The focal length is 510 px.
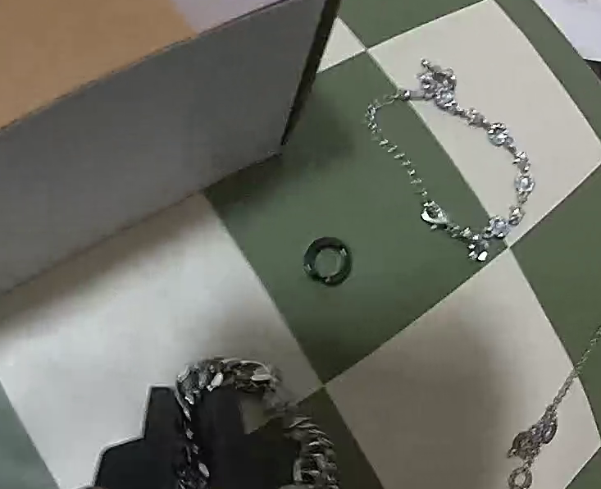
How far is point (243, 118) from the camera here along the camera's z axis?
0.113 metres

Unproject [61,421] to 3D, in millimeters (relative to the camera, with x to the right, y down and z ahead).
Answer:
(-62, 47, 117)

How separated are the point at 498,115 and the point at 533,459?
117mm

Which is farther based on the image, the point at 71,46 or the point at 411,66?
the point at 411,66

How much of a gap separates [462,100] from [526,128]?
2.9 centimetres

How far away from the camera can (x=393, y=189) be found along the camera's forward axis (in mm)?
153

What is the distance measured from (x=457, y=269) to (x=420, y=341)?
0.026 meters

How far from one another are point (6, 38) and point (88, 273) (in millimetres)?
91

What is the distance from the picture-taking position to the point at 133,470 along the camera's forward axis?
0.252ft

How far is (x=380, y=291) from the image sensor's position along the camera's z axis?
144mm

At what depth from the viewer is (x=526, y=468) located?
0.140m

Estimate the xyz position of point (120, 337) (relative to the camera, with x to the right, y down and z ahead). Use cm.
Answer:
(-4.7, 2.5, 12.6)

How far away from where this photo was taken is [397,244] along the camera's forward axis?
0.488 feet

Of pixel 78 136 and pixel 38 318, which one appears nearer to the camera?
pixel 78 136

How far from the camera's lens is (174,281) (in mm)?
133

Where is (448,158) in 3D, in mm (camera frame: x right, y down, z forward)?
(49, -28, 160)

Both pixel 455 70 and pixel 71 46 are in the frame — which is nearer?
pixel 71 46

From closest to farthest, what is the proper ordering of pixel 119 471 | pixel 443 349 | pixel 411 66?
pixel 119 471, pixel 443 349, pixel 411 66

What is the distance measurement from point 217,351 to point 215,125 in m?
0.059

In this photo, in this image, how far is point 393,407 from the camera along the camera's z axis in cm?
13.6

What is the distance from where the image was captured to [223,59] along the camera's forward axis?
0.281 feet

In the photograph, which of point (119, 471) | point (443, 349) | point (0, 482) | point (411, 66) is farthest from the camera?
point (411, 66)

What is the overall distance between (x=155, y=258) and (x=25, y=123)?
0.230 feet
